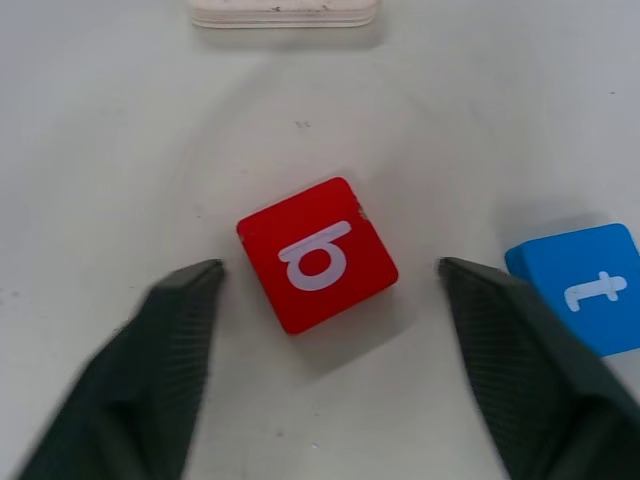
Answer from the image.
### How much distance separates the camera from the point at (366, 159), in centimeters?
11.6

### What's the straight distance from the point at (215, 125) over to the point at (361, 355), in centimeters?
7.7

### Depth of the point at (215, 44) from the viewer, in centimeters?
12.0

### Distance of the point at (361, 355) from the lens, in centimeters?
10.0

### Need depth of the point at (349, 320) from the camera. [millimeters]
103

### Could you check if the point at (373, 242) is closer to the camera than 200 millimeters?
Yes

